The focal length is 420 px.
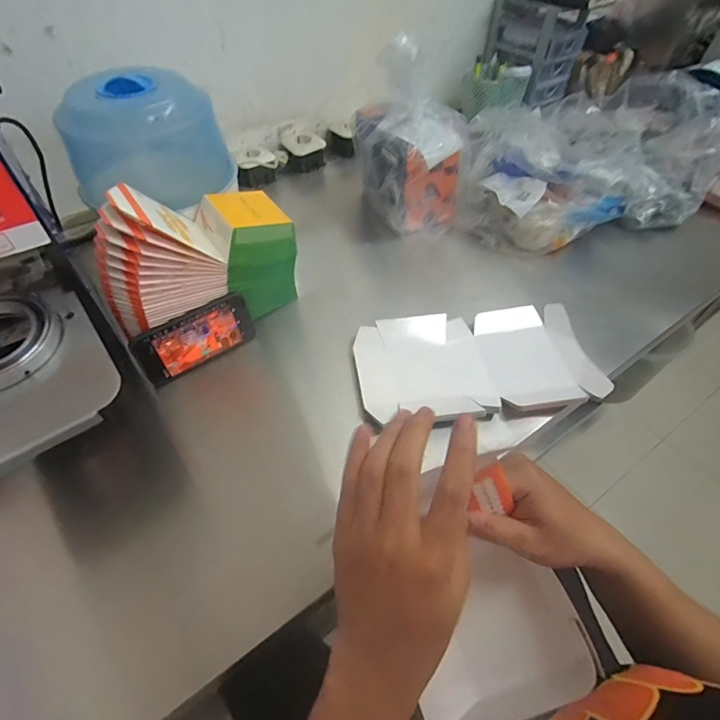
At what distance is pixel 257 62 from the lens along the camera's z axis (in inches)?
31.86

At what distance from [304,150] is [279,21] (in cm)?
22.2

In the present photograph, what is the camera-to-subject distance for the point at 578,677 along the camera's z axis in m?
0.319

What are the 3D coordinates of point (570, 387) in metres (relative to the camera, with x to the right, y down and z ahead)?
(0.278, 0.036, 0.548)

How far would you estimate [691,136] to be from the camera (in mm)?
740

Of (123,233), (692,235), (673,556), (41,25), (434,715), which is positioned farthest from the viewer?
(673,556)

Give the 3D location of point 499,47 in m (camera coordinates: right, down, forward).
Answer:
(0.352, -0.787, 1.049)

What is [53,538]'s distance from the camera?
56.4 centimetres

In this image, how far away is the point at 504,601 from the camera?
0.370 m

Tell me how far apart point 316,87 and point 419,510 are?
0.952 meters

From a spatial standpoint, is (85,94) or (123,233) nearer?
(123,233)

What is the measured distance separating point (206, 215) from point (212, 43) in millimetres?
432

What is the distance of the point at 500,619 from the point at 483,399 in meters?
0.254

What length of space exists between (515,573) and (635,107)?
100.4cm

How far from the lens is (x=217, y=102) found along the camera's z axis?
0.796 m

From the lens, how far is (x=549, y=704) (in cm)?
32.0

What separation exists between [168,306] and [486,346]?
0.436 metres

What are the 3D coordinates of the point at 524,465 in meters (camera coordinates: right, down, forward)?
(0.127, 0.081, 0.321)

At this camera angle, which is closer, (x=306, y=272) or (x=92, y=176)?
(x=92, y=176)

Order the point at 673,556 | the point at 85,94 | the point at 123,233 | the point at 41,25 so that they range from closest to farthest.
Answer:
the point at 123,233, the point at 85,94, the point at 41,25, the point at 673,556

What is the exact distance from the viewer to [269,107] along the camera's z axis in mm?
863

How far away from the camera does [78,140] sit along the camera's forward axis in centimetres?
51.4

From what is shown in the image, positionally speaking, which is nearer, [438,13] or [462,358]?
[462,358]
